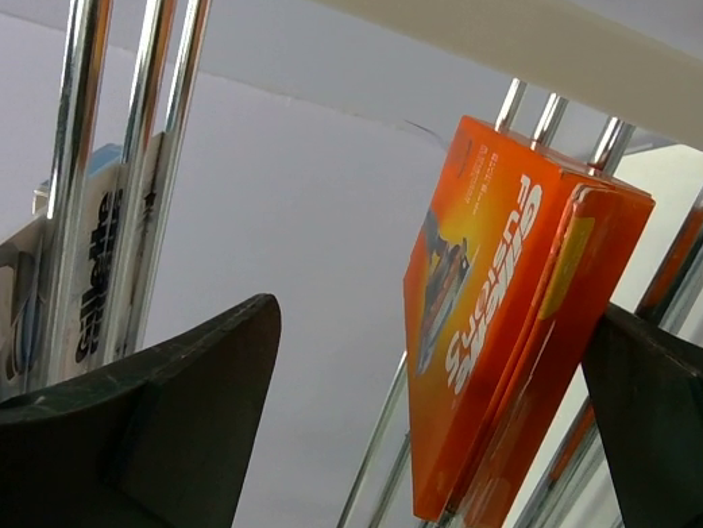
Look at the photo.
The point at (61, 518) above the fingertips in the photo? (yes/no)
no

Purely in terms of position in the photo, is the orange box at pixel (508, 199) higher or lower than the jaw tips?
higher

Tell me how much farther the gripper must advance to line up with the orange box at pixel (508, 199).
0.018 m

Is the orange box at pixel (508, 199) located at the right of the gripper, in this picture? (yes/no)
yes

